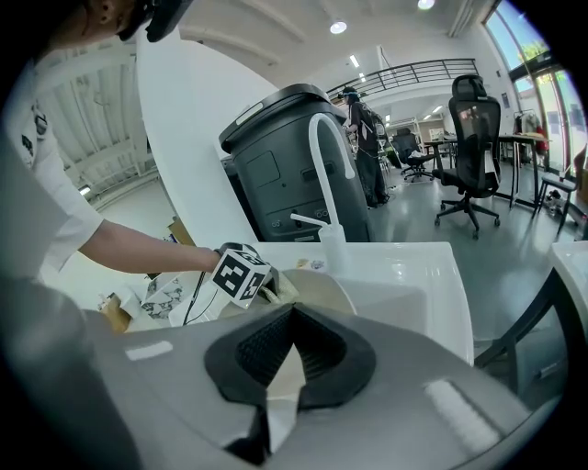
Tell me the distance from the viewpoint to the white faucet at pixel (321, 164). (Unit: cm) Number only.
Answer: 22.1
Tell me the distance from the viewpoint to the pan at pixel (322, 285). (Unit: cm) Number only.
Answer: 32.0
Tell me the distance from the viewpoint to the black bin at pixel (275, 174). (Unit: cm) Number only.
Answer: 52.0
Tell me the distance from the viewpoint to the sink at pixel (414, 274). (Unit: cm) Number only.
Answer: 22.1
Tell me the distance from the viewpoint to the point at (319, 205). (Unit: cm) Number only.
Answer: 52.9
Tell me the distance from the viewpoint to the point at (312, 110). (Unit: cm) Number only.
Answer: 37.2
